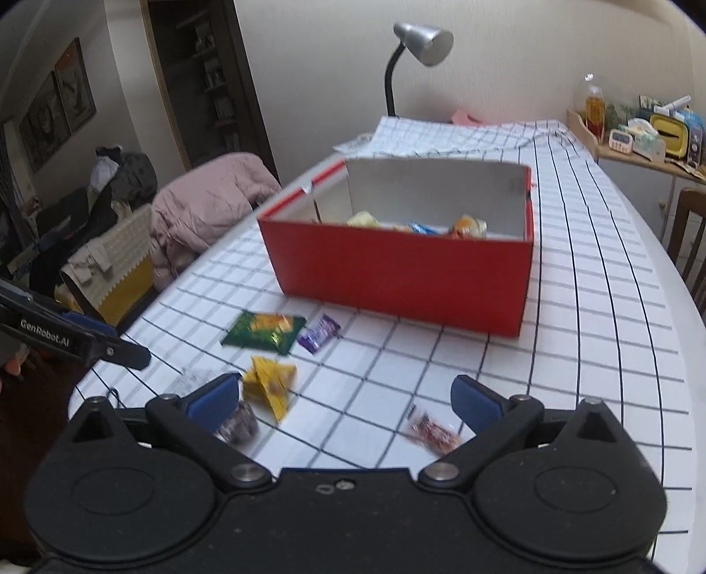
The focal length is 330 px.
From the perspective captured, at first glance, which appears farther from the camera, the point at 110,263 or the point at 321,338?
the point at 110,263

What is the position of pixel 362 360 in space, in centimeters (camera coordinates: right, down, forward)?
(1.5, 5.7, 30.5)

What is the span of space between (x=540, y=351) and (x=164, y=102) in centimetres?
248.0

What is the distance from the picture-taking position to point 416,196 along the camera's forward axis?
460mm

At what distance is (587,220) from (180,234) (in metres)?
1.174

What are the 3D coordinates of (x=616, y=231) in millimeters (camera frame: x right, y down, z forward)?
(432, -110, 387)

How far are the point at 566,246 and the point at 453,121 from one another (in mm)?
814

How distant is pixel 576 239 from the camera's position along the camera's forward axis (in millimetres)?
391

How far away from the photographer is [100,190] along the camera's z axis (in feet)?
5.256

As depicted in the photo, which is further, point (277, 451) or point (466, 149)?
point (466, 149)

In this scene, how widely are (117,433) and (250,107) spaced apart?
3065mm

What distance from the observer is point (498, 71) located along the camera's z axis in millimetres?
847

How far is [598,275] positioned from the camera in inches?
12.77

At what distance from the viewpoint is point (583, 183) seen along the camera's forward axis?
53.7cm

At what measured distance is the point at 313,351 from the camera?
1.060 feet

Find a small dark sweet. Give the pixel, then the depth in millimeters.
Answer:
(240,426), 237 millimeters

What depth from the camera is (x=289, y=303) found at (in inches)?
15.51
